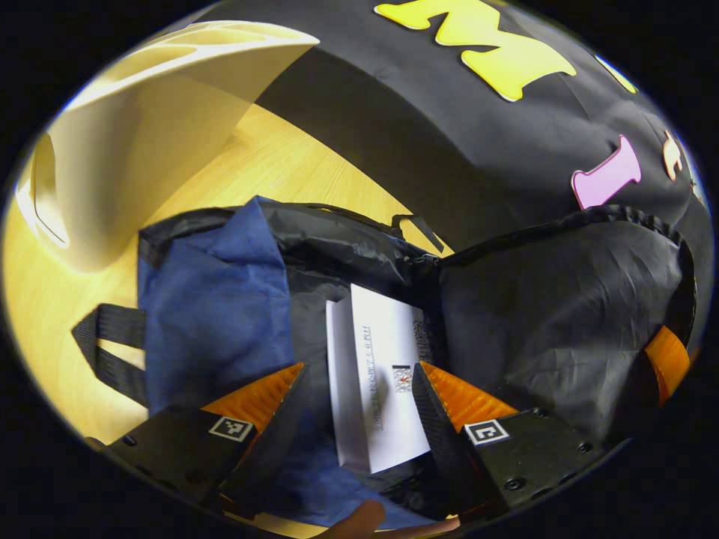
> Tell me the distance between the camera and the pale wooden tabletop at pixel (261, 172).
~239 millimeters
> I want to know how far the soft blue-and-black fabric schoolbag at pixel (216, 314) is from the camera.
~118 millimeters
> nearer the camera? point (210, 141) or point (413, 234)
point (210, 141)
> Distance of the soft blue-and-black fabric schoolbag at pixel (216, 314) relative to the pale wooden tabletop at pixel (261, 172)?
~202 millimeters
